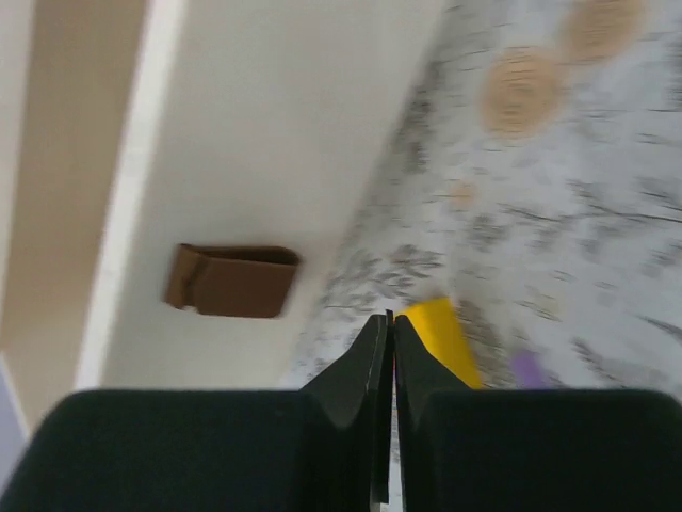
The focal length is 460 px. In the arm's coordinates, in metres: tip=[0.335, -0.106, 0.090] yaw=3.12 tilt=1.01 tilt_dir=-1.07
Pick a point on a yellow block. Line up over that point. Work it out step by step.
Yellow block: at (432, 317)
Going straight down, the gripper lands at: (503, 295)
Error right in the image: about -0.026 m
Error up in the image: about -0.011 m
Image right, in the arm's axes = (cos(yaw), sin(yaw)) = (cos(3.12), sin(3.12)) = (-1.000, 0.022)
Image up, in the arm's axes = (-sin(yaw), cos(yaw)) = (-0.022, -1.000)
Move = error right * image right + error up * image up = -0.026 * (-1.000, 0.022) + (-0.011) * (-0.022, -1.000) = (0.026, 0.010) m
Goal = tip + move = (0.335, -0.106) + (0.026, 0.010) = (0.361, -0.096) m
Distance to move = sqrt(0.026^2 + 0.010^2) = 0.028 m
Already lined up (within 0.02 m)? 0.028 >= 0.02, so no
